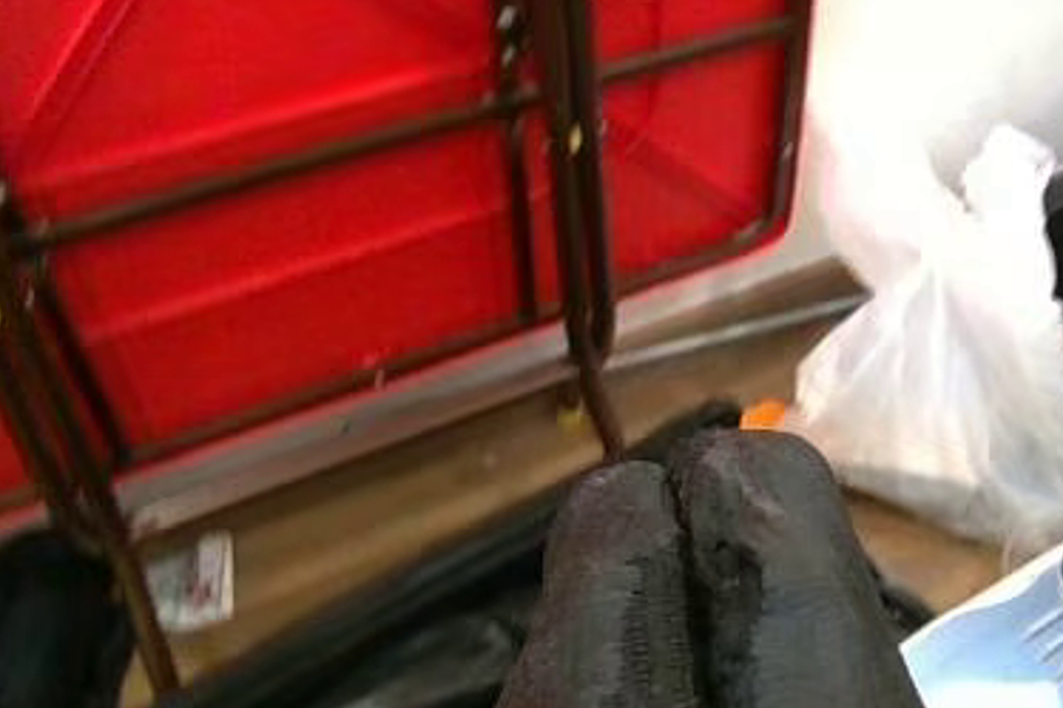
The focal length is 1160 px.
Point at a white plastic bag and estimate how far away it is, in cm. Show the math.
Location: (933, 399)
Endpoints: (928, 157), (940, 521)
Apparent size = √((940 − 928)² + (521 − 157)²) = 364 px
Real size ≈ 32.3 cm
Distance = focal length × real size ÷ apparent size = 1160 × 32.3 ÷ 364 = 102.9 cm
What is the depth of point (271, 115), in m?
0.754
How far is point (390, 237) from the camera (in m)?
0.856
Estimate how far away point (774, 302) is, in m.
1.216
